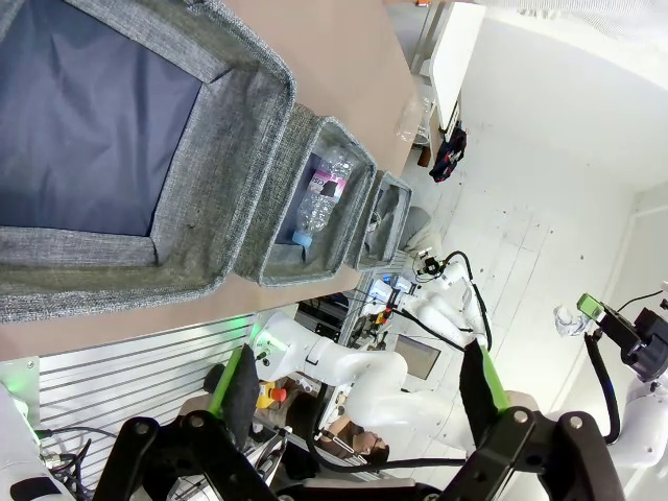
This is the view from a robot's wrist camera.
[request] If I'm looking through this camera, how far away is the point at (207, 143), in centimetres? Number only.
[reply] 35
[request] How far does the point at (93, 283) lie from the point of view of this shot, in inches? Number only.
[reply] 10
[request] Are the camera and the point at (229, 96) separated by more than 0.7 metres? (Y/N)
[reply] N
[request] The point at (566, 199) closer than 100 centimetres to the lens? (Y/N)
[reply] N
